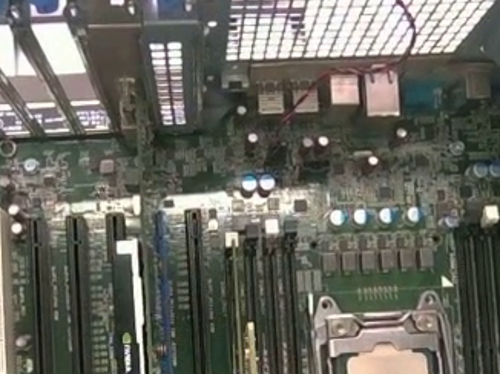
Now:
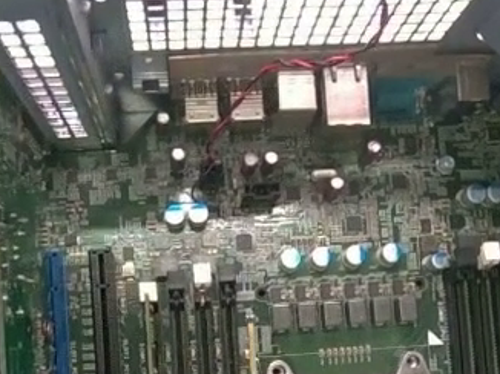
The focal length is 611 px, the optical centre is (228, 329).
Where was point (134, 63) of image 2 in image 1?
[224, 69]
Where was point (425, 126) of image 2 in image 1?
[441, 118]
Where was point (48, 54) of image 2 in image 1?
[179, 64]
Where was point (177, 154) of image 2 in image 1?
[252, 137]
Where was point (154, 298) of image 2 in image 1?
[237, 244]
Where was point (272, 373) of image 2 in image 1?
[321, 306]
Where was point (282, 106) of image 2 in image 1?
[333, 102]
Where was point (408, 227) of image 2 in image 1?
[427, 196]
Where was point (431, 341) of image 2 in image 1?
[444, 283]
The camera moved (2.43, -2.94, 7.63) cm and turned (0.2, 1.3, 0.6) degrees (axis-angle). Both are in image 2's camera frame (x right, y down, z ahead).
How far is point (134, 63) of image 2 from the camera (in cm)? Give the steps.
Match in image 1: (224, 69)
Lens distortion: small
With the camera's turn undone = (224, 69) rotated by (-0.2, -1.3, -0.6) degrees = (207, 72)
Disparity in x = 207 - 134 = 73 px
Pixels from centre = 207 - 228 = -21 px
Depth = (focal length · move right - pixels from centre · move ahead) / disparity = (611 · 2.43 - (-21) · 7.63) / 73 = (1484.73 - (-160.23)) / 73 = 1644.96 / 73 = 22.5 cm
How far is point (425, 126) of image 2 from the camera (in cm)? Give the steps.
Match in image 1: (441, 118)
Lens distortion: small
With the camera's turn undone = (441, 118) rotated by (-0.2, -1.3, -0.6) degrees = (423, 120)
Disparity in y = 120 - 126 = -6 px, too small to triangulate
Estimated depth ≈ 25.7 cm
